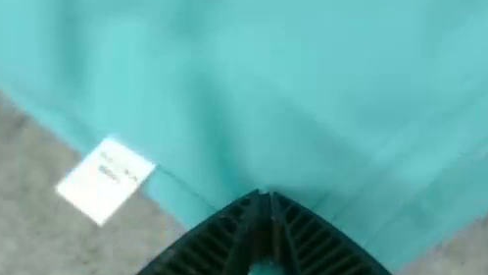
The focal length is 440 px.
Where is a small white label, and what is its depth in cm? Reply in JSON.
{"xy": [105, 179], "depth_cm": 16.3}
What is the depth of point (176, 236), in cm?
17.4
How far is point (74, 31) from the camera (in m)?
0.135
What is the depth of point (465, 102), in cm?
13.5
